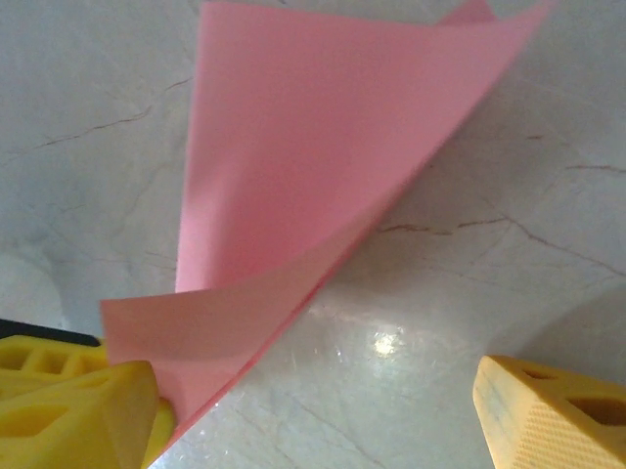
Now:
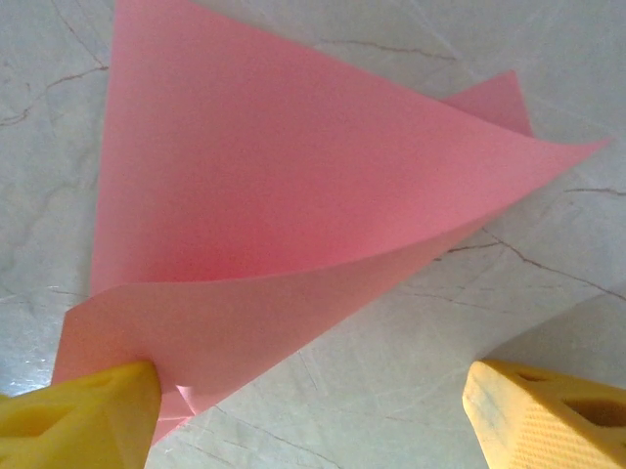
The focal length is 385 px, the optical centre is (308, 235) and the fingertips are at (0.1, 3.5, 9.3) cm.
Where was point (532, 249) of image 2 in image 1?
[537, 226]
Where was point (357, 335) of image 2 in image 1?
[378, 308]
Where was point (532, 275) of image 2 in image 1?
[539, 252]
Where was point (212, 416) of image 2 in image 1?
[251, 379]
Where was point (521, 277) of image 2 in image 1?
[528, 254]
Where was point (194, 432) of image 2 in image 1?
[236, 394]
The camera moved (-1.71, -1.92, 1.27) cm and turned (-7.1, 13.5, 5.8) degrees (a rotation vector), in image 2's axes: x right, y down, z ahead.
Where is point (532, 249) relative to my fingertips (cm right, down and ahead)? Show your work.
Same point in image 1: (537, 226)
Lens distortion: small
Corrected for the turn = (537, 226) rotated by (7.1, -13.5, -5.8) degrees = (426, 164)
Disparity in x = 426 - 532 = -106 px
Pixels from centre = 426 - 308 = 118 px
Depth = (focal length · move right - pixels from centre · move ahead) / disparity = (385 · (-1.71) - 118 · 1.27) / (-106) = (-658.35 - 149.86) / (-106) = -808.21 / (-106) = 7.6 cm
Right of the camera = (x - centre x) · depth / focal length = (532 - 308) · 7.6 / 385 = 4.4 cm
Down from the camera = (y - centre y) · depth / focal length = (249 - 235) · 7.6 / 385 = 0.3 cm
Offset = (right, down, depth) - fingertips = (4.4, 0.3, 7.6) - (0.1, 3.5, 9.3) = (4.3, -3.2, -1.7) cm
Between the fingers? no
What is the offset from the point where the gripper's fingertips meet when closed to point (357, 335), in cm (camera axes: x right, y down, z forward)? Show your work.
Same point in image 1: (378, 308)
Lens distortion: small
Corrected for the turn = (378, 308) rotated by (7.1, -13.5, -5.8) degrees = (291, 256)
Disparity in y = 256 - 335 = -79 px
Pixels from centre = 256 - 235 = 21 px
Depth = (focal length · move down - pixels from centre · move ahead) / disparity = (385 · (-1.92) - 21 · 1.27) / (-79) = (-739.2 - 26.67) / (-79) = -765.87 / (-79) = 9.7 cm
Right of the camera = (x - centre x) · depth / focal length = (357 - 308) · 9.7 / 385 = 1.2 cm
Down from the camera = (y - centre y) · depth / focal length = (335 - 235) · 9.7 / 385 = 2.5 cm
Offset = (right, down, depth) - fingertips = (1.2, 2.5, 9.7) - (0.1, 3.5, 9.3) = (1.1, -1.0, 0.4) cm
Between the fingers? maybe
